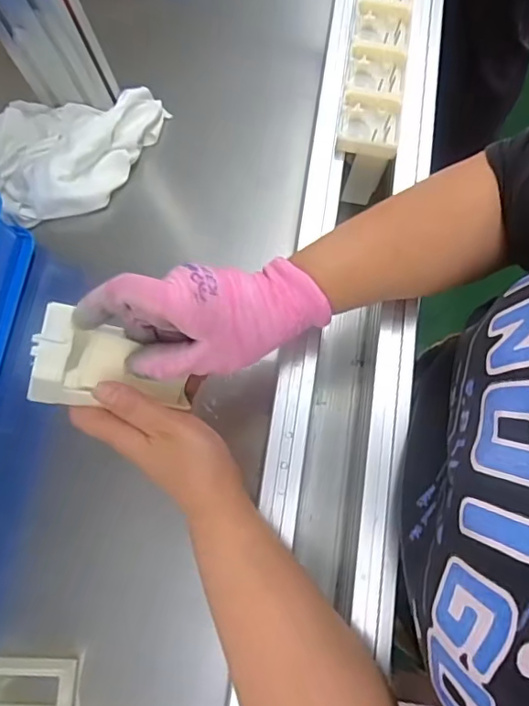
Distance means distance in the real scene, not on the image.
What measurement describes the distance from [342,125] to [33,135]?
0.364 meters

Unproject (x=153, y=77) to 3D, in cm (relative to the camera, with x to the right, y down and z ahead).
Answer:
(-17.4, -43.5, 81.6)

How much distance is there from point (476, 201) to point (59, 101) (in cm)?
49.6

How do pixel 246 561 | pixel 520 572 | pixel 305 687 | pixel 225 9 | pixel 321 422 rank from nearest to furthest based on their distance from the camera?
pixel 520 572 < pixel 305 687 < pixel 246 561 < pixel 321 422 < pixel 225 9

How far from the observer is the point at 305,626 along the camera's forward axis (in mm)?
308

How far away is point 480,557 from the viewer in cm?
23.8

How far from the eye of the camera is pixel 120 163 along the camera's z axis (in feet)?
1.944

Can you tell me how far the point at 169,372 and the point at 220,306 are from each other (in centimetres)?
5.4

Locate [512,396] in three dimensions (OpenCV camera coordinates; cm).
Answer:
(11.9, 2.0, 24.9)

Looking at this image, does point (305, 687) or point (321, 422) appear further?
point (321, 422)

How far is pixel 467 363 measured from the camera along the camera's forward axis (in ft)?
0.988

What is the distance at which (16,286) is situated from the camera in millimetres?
570

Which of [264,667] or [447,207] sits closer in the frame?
[264,667]

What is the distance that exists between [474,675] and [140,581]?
16.86 inches

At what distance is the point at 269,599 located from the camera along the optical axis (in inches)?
12.29

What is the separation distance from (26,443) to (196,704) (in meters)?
0.314

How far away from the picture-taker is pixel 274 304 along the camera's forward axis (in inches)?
13.24

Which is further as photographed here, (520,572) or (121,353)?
(121,353)

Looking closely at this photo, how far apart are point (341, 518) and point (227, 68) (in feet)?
2.274

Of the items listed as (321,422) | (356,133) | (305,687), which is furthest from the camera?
(321,422)

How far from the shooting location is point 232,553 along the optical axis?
0.322m

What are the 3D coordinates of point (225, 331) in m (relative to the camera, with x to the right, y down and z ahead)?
(-0.023, -0.014, 0.322)

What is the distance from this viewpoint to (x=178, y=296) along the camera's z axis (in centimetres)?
30.9
